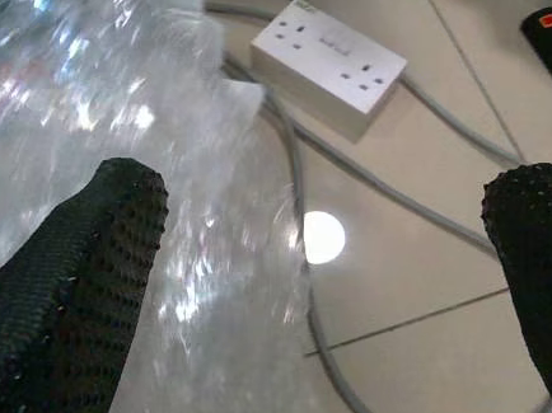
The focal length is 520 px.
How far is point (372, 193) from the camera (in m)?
0.483
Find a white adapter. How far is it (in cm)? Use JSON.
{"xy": [340, 74], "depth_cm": 50.3}
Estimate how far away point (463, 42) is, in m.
0.579
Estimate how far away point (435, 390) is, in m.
0.405
